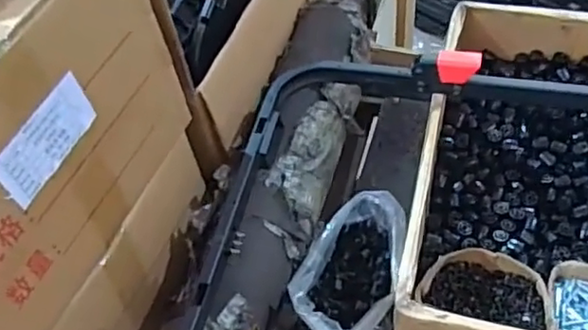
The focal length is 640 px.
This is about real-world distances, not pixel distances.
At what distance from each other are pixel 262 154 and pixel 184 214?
0.440 ft

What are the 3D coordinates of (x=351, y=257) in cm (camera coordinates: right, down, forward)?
(7.7, 12.2, 84.2)

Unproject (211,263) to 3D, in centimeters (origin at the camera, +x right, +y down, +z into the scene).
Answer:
(-8.8, 10.7, 70.0)

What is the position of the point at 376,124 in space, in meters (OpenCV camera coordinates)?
(0.143, -0.069, 1.105)

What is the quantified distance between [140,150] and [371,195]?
298 mm

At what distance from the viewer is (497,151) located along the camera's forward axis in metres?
0.927

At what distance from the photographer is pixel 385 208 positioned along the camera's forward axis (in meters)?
0.824

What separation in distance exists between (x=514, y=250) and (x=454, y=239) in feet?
0.261

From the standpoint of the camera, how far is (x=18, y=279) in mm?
577

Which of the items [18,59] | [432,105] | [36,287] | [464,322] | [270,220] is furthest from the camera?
[432,105]

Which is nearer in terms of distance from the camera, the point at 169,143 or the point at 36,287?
the point at 36,287

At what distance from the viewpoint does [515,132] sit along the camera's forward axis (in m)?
0.930

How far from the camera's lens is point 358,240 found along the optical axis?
0.845 m

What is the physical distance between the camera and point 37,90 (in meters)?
0.542

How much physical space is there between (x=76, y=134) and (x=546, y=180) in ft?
2.088

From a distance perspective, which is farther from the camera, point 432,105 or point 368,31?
point 368,31

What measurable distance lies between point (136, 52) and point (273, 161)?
23.4 cm

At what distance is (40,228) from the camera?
23.02 inches

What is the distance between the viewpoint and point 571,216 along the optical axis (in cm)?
87.6

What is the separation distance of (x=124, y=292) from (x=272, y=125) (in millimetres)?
266

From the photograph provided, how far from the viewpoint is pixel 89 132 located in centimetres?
61.3

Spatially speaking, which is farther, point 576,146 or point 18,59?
point 576,146

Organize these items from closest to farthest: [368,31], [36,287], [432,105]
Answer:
[36,287] < [432,105] < [368,31]
